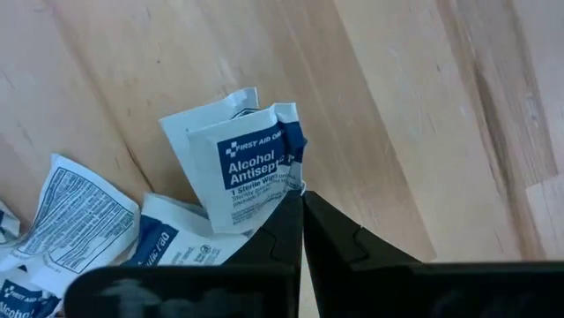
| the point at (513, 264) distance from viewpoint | 3.6cm. |
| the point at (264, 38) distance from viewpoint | 10.3cm. |
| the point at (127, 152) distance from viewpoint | 11.2cm. |
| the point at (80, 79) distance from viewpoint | 10.5cm. |
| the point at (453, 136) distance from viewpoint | 11.3cm. |
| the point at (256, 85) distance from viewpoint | 10.7cm. |
